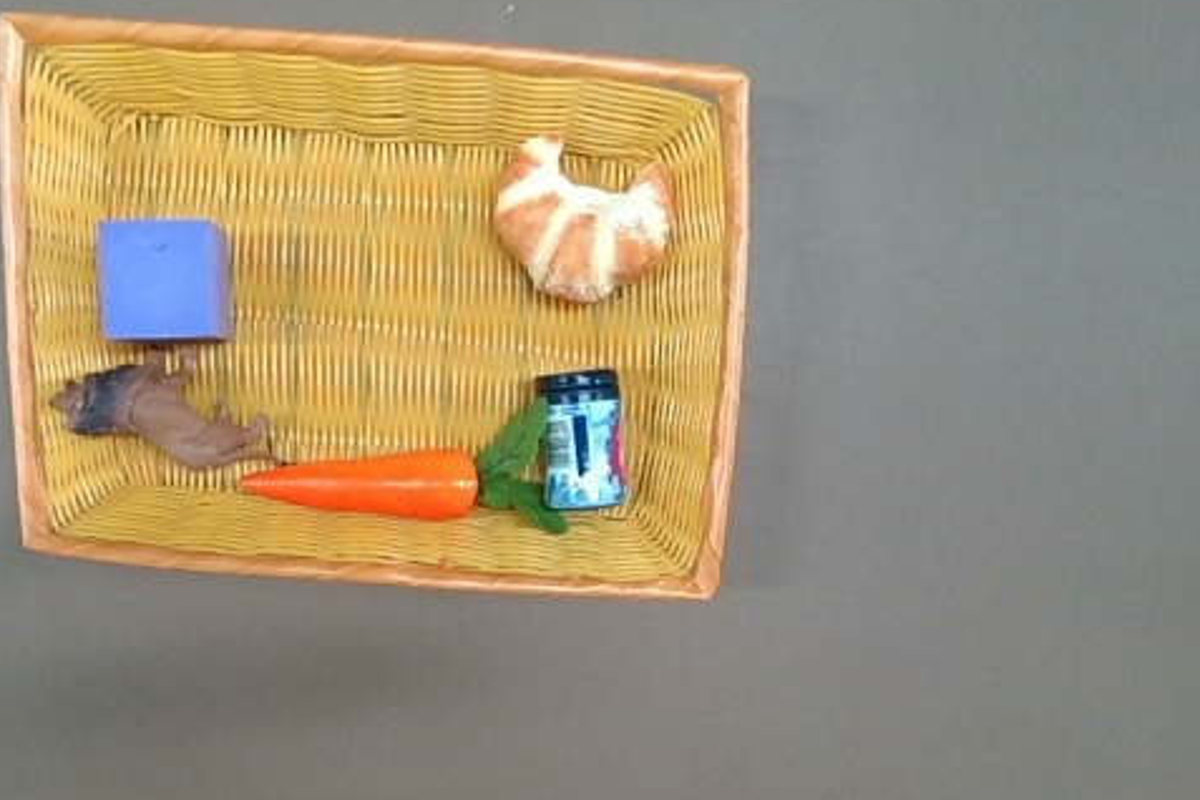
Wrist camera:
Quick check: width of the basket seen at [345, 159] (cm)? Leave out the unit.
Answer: 39.6
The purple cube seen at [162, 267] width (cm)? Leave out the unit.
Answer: 6.8
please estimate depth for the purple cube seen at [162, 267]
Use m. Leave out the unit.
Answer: 0.520
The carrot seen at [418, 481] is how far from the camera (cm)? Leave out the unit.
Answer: 56.7
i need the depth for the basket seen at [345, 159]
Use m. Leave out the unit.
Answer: 0.570
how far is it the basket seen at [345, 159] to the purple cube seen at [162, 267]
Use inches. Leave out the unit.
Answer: 5.1
